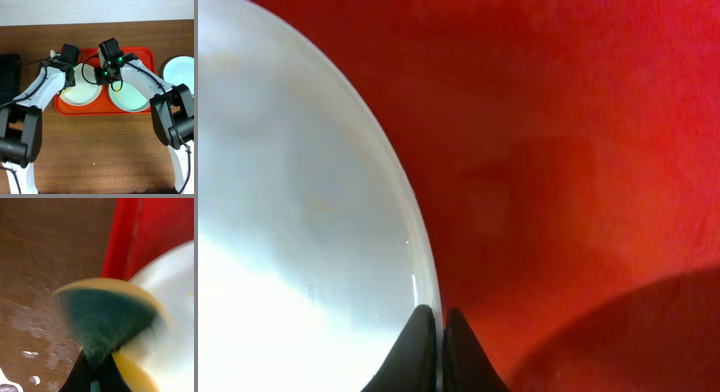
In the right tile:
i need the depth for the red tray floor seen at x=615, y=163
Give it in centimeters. 10.2
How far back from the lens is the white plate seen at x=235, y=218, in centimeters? 12.3
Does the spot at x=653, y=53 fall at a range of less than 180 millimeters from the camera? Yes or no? yes
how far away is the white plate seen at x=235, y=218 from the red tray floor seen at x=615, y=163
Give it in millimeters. 128
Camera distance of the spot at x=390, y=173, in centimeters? 11.1
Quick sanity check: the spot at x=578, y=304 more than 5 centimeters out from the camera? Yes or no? yes
